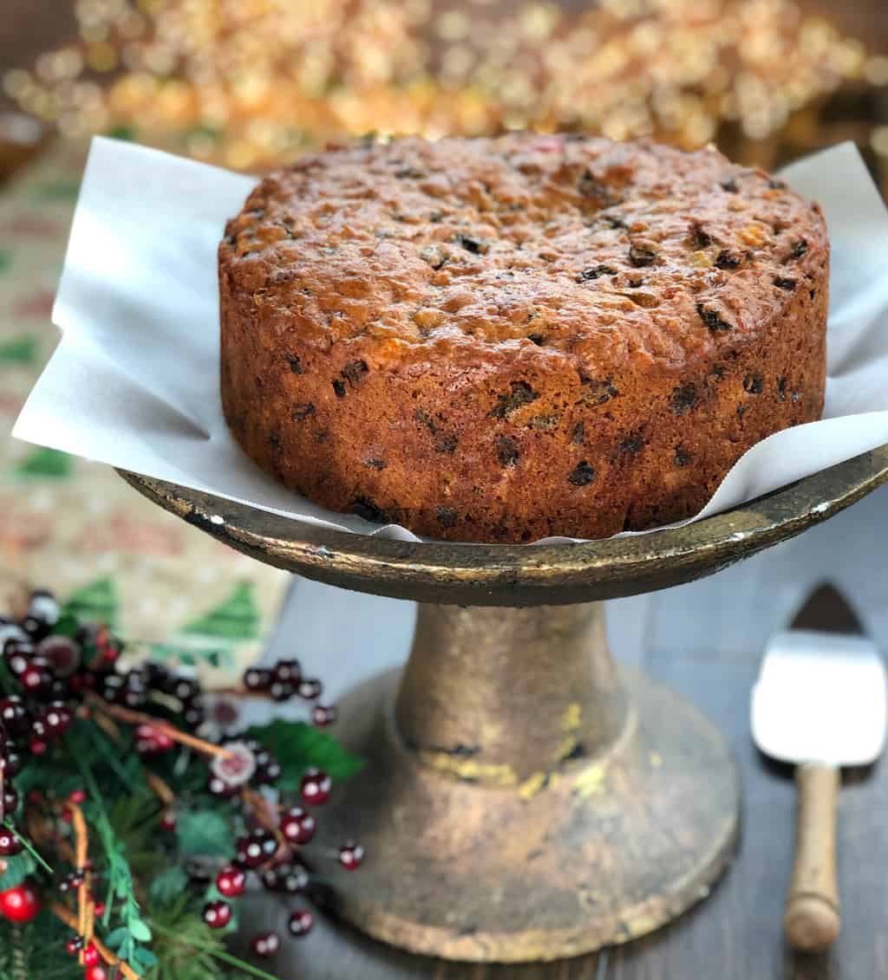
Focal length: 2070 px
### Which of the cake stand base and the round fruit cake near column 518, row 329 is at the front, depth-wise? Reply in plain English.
In this photo, of the cake stand base and the round fruit cake near column 518, row 329, the one closer to the camera is the round fruit cake.

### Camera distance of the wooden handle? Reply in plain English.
From the viewpoint of this photo, the wooden handle is 30.9 in away.

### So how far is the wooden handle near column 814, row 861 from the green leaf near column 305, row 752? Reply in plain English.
The 3D distance between the wooden handle near column 814, row 861 and the green leaf near column 305, row 752 comes to 7.8 in.

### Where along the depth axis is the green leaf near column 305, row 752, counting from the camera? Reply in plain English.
Relative to the camera, the green leaf near column 305, row 752 sits at a depth of 31.6 in.

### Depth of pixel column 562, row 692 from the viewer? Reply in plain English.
The image puts pixel column 562, row 692 at a depth of 31.6 in.

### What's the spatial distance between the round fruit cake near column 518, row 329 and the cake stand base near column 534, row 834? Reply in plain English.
Going straight from the round fruit cake near column 518, row 329 to the cake stand base near column 534, row 834 covers 8.6 in.

